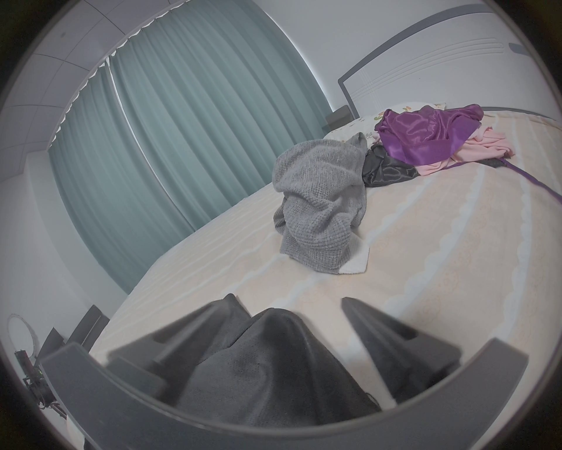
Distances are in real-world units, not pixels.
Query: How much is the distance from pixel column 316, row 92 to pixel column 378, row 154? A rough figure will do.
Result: approx. 143 centimeters
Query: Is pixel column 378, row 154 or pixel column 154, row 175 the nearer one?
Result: pixel column 378, row 154
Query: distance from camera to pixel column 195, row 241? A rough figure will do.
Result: approx. 69 centimeters
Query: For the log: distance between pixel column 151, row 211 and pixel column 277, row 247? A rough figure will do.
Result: approx. 158 centimeters
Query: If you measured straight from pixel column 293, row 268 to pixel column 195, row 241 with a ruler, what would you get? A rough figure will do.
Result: approx. 67 centimeters
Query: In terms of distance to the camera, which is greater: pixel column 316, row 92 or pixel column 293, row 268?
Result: pixel column 316, row 92
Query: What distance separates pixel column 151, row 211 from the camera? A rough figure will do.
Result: approx. 119 centimeters
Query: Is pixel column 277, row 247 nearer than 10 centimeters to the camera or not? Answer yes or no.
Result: no
